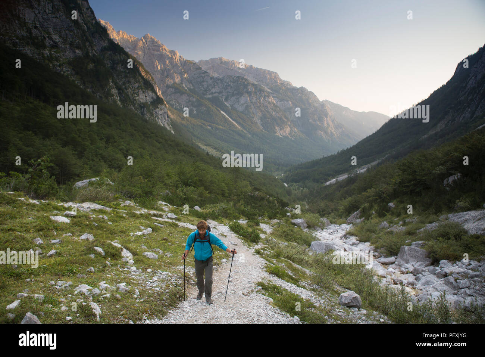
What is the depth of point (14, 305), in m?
4.281
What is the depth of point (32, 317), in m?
3.961
